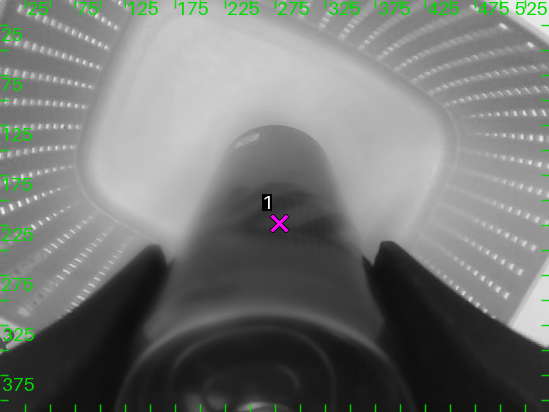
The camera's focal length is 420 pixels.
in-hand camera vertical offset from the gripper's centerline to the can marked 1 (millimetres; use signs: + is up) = 30
